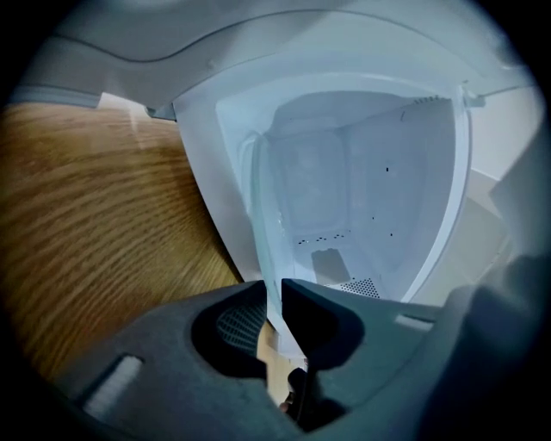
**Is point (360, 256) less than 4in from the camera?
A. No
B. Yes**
A

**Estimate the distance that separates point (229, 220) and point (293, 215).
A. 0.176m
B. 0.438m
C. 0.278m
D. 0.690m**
C

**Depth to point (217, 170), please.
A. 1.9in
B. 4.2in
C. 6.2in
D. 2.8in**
D

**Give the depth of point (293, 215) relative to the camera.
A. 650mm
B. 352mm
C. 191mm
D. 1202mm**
B

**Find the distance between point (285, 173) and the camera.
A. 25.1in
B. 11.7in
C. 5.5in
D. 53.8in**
B

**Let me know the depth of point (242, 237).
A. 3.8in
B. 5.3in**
A

